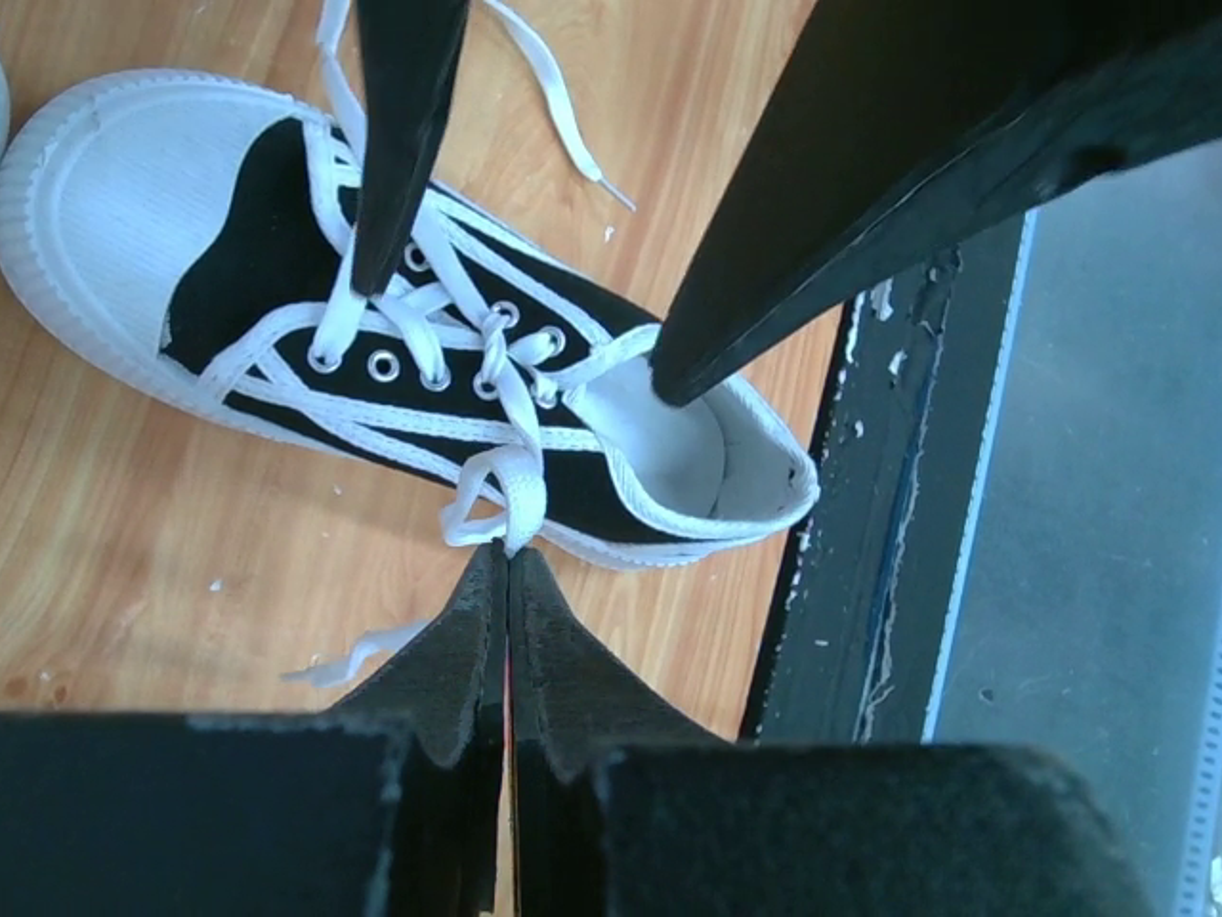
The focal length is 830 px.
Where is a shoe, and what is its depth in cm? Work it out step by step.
Location: (178, 182)
Edge pixels: (20, 133), (799, 518)
Size in the image = sqrt((799 - 20)**2 + (518 - 133)**2) = 869 px
Physical size ~ 23.4 cm
Depth = focal length * physical size / size in the image = 830 * 23.4 / 869 = 22.3 cm
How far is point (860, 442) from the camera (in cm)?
40.4
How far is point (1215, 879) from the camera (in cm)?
62.3
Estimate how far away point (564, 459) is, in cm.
22.9
